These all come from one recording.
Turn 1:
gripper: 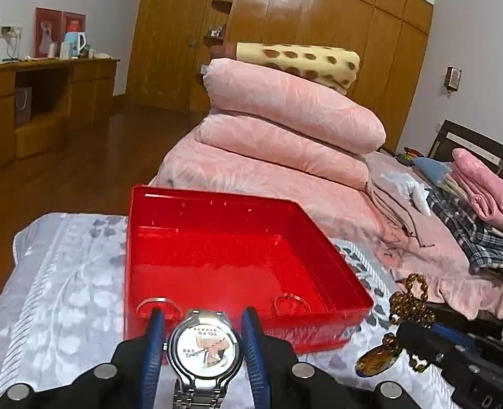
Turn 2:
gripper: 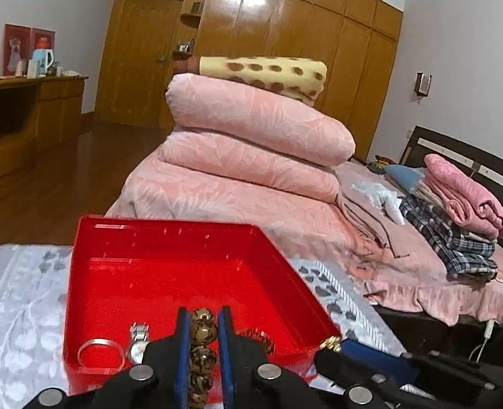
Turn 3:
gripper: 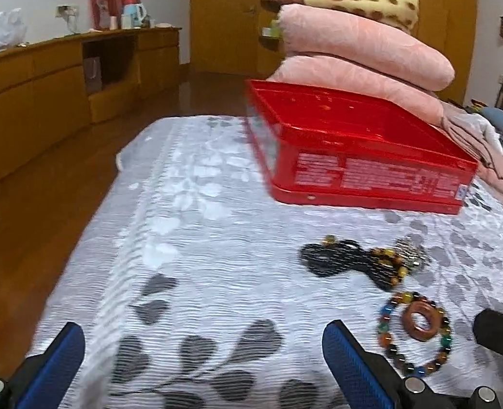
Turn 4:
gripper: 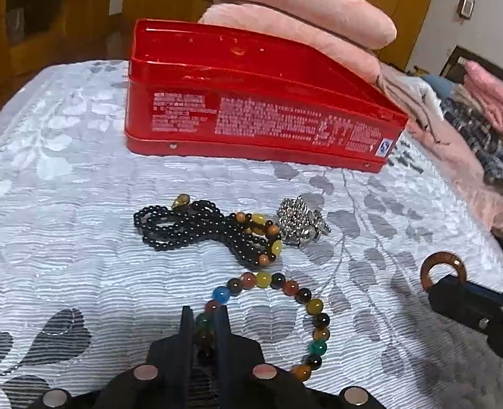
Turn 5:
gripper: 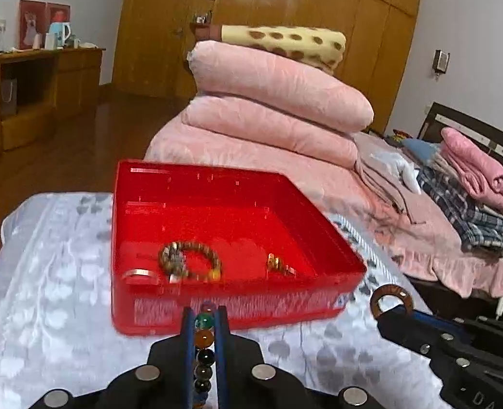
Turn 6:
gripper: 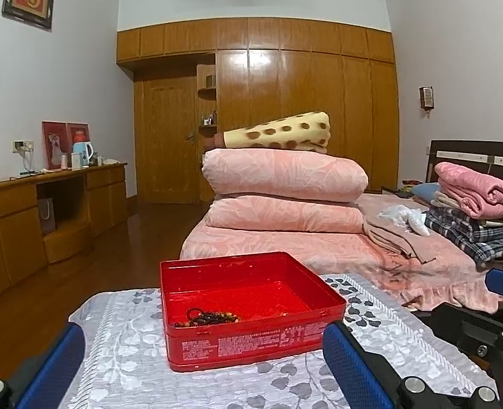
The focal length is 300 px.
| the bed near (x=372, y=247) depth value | 40 inches. |
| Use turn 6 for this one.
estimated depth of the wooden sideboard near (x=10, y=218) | 49 inches. |
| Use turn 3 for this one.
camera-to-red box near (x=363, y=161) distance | 10 inches. |
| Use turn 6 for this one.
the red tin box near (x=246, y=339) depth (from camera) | 13 inches. |
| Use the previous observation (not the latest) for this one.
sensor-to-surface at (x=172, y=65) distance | 133 inches. |
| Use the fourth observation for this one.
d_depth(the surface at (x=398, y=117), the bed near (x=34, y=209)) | 4 inches. |
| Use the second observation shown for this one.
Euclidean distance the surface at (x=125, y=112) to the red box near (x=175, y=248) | 145 inches. |
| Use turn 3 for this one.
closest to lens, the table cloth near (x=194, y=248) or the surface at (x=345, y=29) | The table cloth near (x=194, y=248). |
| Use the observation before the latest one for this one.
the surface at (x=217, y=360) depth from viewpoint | 3 inches. |
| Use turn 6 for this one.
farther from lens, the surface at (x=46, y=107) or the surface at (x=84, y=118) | The surface at (x=84, y=118). |
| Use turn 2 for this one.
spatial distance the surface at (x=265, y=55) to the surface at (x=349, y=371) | 132 inches. |
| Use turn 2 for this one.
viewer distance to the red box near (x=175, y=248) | 15 inches. |
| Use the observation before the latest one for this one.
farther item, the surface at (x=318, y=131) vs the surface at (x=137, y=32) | The surface at (x=137, y=32). |
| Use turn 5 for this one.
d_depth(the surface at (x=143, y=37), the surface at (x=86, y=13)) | 36 inches. |
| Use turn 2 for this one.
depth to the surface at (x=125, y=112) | 138 inches. |
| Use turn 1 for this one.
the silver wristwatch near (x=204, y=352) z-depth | 4 inches. |
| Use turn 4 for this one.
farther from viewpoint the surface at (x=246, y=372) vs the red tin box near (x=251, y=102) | The red tin box near (x=251, y=102). |
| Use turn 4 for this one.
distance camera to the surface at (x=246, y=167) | 9 inches. |
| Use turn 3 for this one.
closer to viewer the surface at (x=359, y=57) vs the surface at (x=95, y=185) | The surface at (x=359, y=57). |
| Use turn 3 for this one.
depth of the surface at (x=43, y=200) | 41 inches. |
